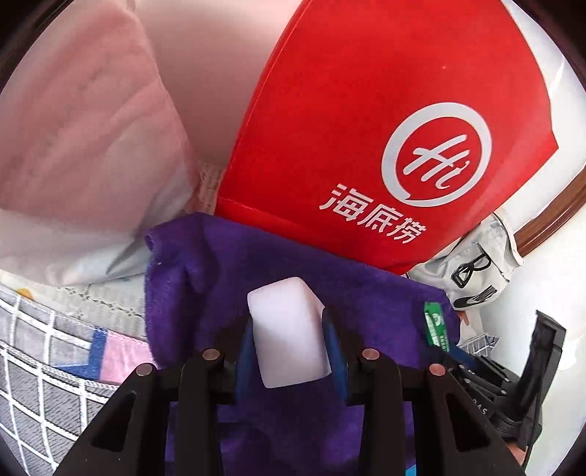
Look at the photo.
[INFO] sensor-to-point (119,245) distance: 10.2 cm.
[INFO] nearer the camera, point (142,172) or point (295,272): Point (142,172).
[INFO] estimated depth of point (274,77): 8.7 cm.
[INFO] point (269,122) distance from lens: 10.7 cm.
